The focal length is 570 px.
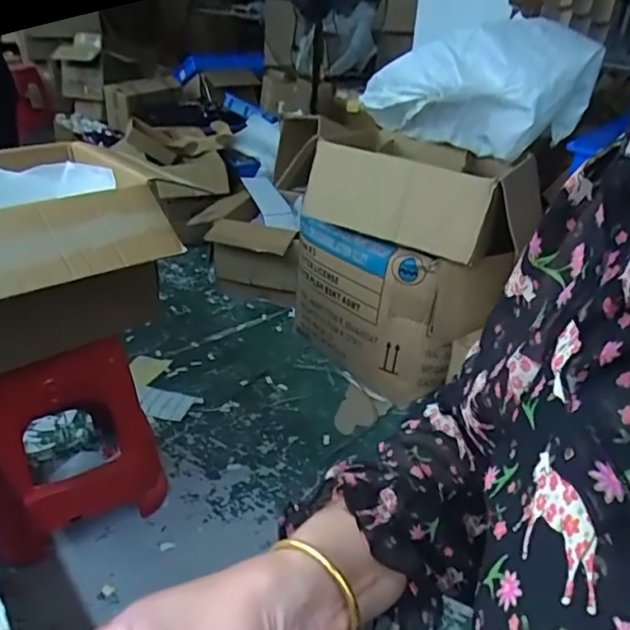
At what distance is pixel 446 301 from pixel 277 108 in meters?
1.575

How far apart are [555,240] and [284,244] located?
1.753 metres

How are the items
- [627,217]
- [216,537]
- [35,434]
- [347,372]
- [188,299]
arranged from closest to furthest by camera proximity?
[627,217]
[216,537]
[35,434]
[347,372]
[188,299]

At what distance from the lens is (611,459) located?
18.0 cm

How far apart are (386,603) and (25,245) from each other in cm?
77.1

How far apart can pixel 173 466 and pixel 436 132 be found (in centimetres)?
121.5

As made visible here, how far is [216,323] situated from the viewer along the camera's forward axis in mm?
2183

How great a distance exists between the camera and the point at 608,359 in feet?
0.670

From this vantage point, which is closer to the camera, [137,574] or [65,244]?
[65,244]

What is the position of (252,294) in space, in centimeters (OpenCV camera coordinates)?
(-25.4, -8.3, 230.7)

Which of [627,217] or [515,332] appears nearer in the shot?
[627,217]

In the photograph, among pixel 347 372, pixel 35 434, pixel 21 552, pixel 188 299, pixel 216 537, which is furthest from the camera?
pixel 188 299

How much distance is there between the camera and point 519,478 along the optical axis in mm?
239

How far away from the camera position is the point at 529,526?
21.1 centimetres

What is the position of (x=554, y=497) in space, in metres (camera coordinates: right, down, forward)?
(0.087, 0.067, 0.205)

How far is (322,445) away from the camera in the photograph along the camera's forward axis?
63.22 inches

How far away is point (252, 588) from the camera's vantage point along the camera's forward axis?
271mm

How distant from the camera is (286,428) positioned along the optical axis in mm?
1680

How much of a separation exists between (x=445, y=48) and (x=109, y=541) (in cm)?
160.7

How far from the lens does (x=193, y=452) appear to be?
1.577 m

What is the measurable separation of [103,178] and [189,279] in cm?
136.4

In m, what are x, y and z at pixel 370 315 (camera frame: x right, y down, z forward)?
(0.167, 0.003, 1.714)

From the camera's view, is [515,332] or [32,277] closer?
[515,332]
